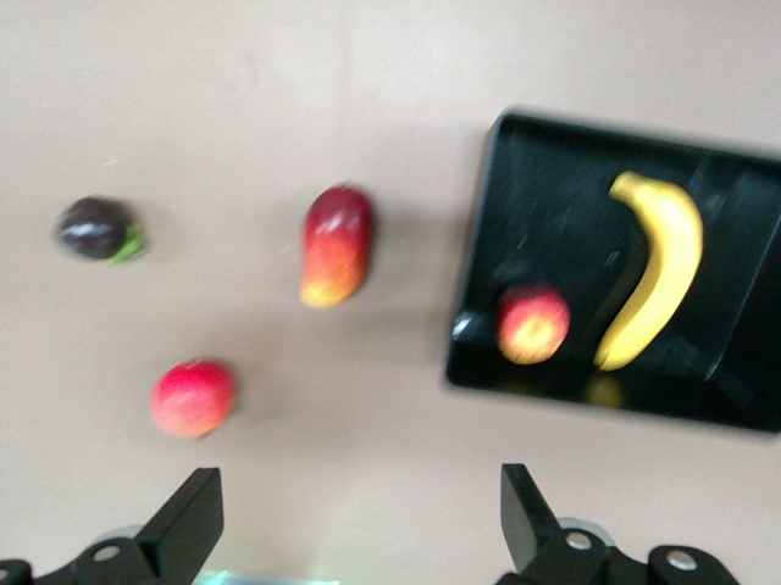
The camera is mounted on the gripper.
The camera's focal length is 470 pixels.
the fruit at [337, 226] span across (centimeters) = 6.2
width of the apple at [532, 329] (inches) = 2.7
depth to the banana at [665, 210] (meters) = 0.421
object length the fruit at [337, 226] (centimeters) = 11.5
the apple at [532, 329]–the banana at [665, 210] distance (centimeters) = 15.9
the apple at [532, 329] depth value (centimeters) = 44.8
